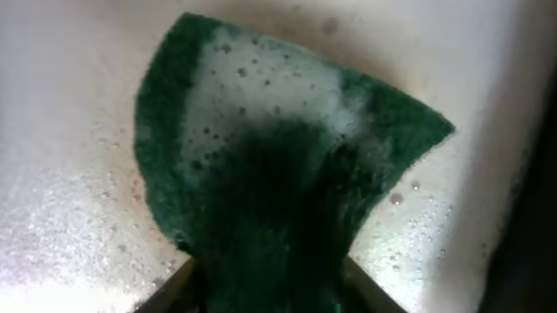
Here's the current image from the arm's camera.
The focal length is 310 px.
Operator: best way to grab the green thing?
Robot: Pinch it gently near the middle
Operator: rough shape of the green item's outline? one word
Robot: Fan
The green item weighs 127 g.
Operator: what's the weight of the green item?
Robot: 127 g
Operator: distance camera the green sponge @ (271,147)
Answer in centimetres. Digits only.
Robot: 8.3
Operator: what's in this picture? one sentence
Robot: A blurry close-up of a dark green item with a pale, speckled patch, sitting on a shiny whitish surface dotted with small spots.
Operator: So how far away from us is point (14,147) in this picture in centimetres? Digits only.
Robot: 8.4
